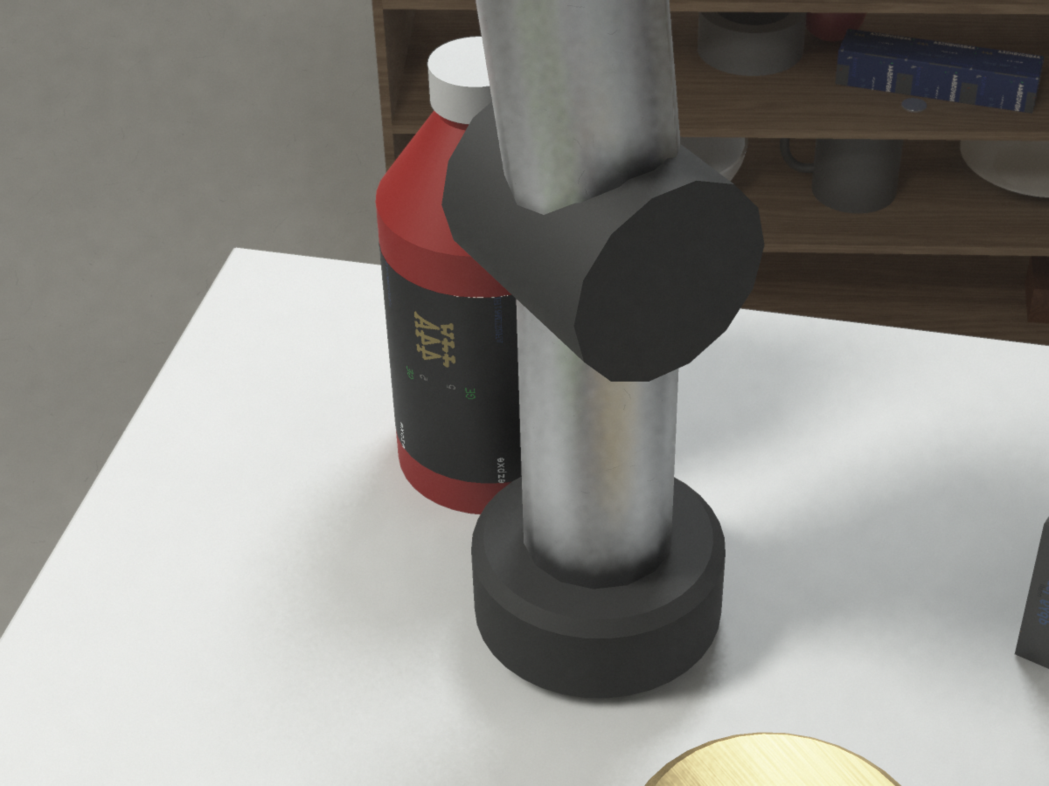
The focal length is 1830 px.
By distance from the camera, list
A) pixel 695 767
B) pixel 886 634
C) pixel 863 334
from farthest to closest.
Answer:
pixel 863 334, pixel 886 634, pixel 695 767

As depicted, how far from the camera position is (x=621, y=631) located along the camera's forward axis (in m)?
0.544

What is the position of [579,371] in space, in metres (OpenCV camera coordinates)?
(0.015, -0.006, 0.500)

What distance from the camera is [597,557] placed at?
0.545 metres

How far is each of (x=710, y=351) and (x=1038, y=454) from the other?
127 mm

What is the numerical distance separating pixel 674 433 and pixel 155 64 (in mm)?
2291

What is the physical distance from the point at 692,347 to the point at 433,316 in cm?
11.4

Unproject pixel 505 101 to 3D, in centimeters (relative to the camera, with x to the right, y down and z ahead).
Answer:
(-0.5, -7.2, 45.2)

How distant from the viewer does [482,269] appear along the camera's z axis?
562 mm

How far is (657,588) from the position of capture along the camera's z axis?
0.553 metres

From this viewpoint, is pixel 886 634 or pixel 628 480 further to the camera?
pixel 886 634

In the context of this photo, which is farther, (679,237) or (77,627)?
(77,627)

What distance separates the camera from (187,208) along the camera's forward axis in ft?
7.883

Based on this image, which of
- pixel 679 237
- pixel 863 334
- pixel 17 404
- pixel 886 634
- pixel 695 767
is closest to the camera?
pixel 679 237

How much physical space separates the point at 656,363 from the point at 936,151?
1.548 m

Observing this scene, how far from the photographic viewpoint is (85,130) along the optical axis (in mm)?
2555

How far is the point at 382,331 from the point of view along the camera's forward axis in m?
0.709

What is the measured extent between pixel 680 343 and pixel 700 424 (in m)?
0.177

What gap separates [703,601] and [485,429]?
9.7cm

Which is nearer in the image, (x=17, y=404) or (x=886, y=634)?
(x=886, y=634)

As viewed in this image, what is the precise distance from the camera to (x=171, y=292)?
2.263m

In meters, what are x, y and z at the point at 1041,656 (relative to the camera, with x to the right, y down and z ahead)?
(0.161, 0.082, 0.569)

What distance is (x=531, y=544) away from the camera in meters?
0.560
